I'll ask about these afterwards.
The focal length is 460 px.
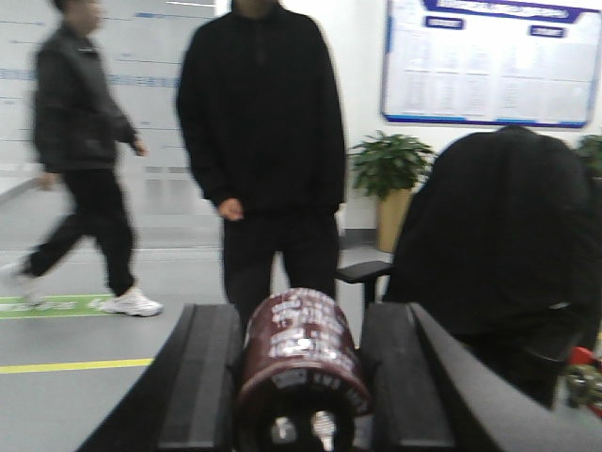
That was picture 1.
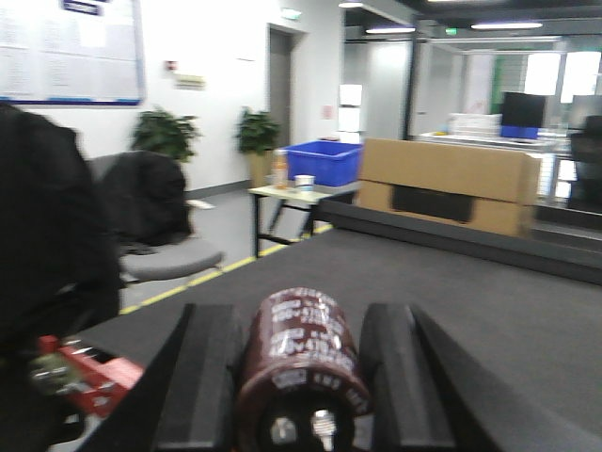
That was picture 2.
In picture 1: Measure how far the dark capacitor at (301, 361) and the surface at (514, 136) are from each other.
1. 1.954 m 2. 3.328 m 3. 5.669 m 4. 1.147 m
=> 4.
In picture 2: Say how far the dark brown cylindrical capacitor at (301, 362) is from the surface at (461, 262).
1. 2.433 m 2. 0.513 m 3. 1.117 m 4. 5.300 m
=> 3.
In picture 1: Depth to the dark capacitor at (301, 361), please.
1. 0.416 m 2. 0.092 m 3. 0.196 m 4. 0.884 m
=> 2.
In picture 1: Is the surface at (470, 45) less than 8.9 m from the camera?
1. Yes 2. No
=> 1.
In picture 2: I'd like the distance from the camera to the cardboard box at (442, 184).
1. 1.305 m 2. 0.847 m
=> 1.
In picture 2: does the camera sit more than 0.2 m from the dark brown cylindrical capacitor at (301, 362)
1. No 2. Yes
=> 1.
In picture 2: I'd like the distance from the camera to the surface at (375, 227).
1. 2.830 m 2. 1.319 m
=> 2.
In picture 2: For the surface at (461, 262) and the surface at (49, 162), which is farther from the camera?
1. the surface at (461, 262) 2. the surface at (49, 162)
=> 1.
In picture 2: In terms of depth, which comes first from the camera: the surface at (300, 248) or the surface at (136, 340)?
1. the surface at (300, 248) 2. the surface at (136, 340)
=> 2.
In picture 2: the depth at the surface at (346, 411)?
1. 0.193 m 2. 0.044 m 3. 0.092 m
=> 3.
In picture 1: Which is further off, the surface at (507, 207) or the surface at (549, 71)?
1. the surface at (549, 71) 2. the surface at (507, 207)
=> 1.
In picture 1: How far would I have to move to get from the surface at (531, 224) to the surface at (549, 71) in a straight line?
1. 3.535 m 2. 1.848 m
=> 1.
